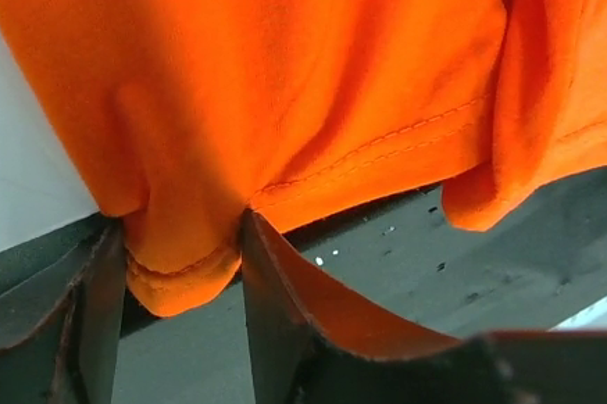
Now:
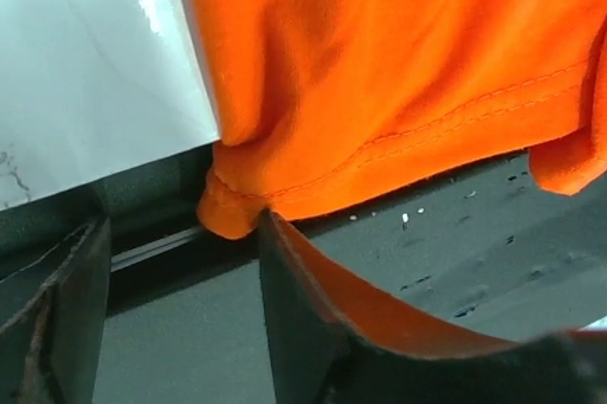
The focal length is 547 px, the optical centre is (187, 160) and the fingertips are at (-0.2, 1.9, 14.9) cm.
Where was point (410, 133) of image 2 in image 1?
[300, 182]
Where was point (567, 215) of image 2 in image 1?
[500, 237]
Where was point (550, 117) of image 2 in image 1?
[452, 155]
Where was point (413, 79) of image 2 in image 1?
[295, 133]
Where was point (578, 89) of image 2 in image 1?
[473, 127]
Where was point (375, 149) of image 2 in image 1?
[265, 198]
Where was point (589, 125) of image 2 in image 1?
[490, 164]
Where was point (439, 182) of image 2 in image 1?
[351, 222]
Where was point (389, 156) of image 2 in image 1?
[282, 203]
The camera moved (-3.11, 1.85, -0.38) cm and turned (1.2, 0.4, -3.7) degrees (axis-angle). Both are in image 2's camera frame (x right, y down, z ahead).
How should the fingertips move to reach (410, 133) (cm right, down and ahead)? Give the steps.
In image 1: (300, 182)
Lens distortion: small
Without the rotation = (300, 182) rotated by (-1.2, -0.4, 3.7) degrees = (294, 201)
Parallax in x = 294 - 410 = -116 px
Pixels from centre = 294 - 187 = 107 px
Depth = (focal length * move right - pixels from centre * move ahead) / parallax = (547 * (-3.11) - 107 * (-0.38)) / (-116) = (-1701.17 - (-40.66)) / (-116) = -1660.51 / (-116) = 14.3 cm
Right of the camera = (x - centre x) * depth / focal length = (410 - 187) * 14.3 / 547 = 5.8 cm
Down from the camera = (y - centre y) * depth / focal length = (133 - 160) * 14.3 / 547 = -0.7 cm
Offset = (right, down, depth) - fingertips = (5.8, -0.7, 14.3) - (-0.2, 1.9, 14.9) = (6.0, -2.6, -0.6) cm
Between the fingers? no
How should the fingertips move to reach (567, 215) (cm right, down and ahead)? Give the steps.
In image 1: (500, 237)
Lens distortion: small
Without the rotation = (500, 237) rotated by (-1.2, -0.4, 3.7) degrees = (490, 268)
Parallax in x = 490 - 567 = -77 px
Pixels from centre = 490 - 187 = 303 px
Depth = (focal length * move right - pixels from centre * move ahead) / parallax = (547 * (-3.11) - 303 * (-0.38)) / (-77) = (-1701.17 - (-115.14)) / (-77) = -1586.03 / (-77) = 20.6 cm
Right of the camera ≈ 14.6 cm
Down from the camera ≈ 2.1 cm
Offset = (right, down, depth) - fingertips = (14.6, 2.1, 20.6) - (-0.2, 1.9, 14.9) = (14.8, 0.2, 5.7) cm
Between the fingers? no
